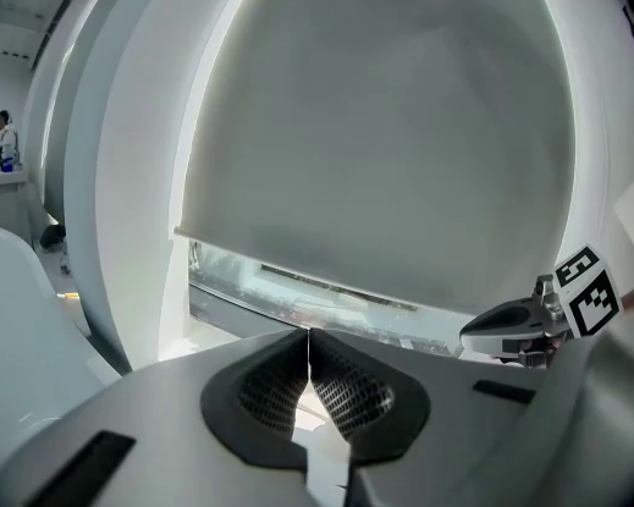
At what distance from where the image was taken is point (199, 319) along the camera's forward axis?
51.7 cm

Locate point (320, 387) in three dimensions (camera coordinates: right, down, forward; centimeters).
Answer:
(0.3, 7.8, 9.5)

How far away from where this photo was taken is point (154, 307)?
0.319 metres

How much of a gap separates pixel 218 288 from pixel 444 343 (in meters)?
0.860

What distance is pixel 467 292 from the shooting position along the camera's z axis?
0.275 m

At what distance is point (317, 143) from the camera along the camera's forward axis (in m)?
0.246

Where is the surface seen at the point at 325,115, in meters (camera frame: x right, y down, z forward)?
(0.014, -0.204, 0.230)

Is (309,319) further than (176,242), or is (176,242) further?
(309,319)

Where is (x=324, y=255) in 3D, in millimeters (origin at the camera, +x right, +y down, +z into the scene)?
(12, 4, 297)

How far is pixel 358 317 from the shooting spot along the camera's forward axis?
69.2 centimetres

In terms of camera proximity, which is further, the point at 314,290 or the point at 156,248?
the point at 314,290

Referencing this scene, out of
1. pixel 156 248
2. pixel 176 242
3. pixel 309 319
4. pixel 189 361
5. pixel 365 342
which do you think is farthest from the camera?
pixel 309 319

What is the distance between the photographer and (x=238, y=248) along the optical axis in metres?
0.318

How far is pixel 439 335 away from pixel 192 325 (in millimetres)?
867

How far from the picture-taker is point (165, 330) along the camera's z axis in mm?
365

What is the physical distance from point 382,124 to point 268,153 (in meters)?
0.180

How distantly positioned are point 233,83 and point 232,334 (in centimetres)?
62.2

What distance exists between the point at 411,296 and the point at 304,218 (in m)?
0.219

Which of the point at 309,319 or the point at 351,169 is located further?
the point at 309,319

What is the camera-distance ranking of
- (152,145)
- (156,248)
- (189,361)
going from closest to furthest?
(189,361), (152,145), (156,248)

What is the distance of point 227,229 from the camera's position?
0.313 meters

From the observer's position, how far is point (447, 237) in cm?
25.5

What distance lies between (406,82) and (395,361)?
1.105 ft
